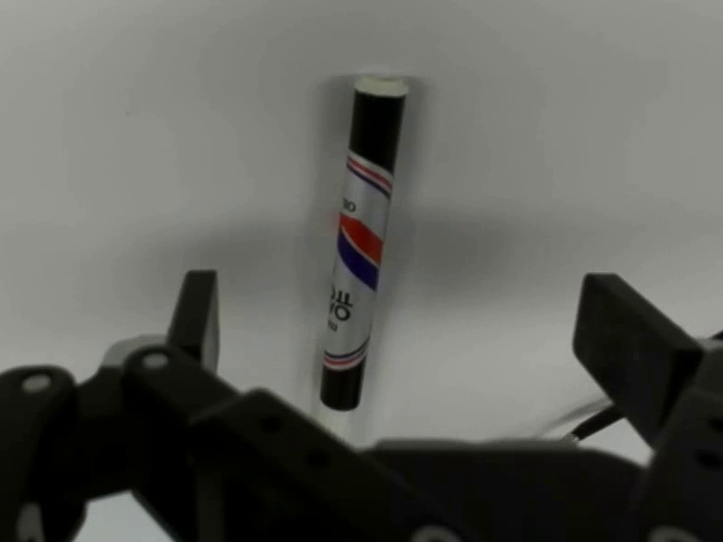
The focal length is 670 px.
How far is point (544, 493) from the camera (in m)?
0.088
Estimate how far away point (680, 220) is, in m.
0.230
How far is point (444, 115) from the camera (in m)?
0.217
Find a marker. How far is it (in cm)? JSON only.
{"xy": [380, 92], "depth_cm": 20.0}
